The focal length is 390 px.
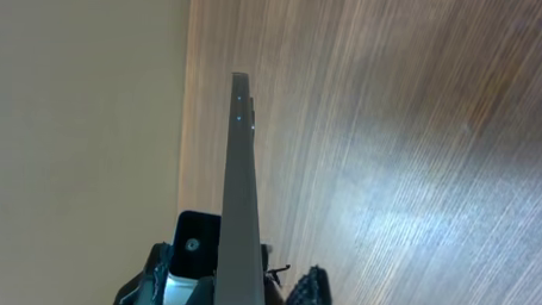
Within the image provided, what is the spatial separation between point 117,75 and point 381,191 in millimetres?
353

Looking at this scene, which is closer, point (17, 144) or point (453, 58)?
point (453, 58)

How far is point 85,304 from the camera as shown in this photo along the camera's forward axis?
635 mm

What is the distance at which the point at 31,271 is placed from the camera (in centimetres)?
52.0

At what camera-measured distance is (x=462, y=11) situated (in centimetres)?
32.1

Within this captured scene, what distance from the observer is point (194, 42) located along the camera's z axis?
546 millimetres

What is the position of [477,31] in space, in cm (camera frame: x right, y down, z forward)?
(16.1, -9.5, 31.8)

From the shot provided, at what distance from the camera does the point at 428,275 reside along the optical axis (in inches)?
16.13

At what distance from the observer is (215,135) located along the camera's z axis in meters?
0.576

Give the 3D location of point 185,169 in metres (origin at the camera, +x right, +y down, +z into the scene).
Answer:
(-0.149, 0.030, 0.659)

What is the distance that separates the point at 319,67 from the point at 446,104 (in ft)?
0.437

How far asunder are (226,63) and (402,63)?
0.237 m

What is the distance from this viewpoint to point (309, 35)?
1.377ft

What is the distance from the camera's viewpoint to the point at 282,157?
49.8 cm

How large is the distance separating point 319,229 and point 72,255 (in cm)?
37.7

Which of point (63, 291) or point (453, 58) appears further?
point (63, 291)

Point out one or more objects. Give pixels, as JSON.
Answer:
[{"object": "phone", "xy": [240, 178]}]

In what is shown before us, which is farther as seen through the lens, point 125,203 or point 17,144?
point 125,203
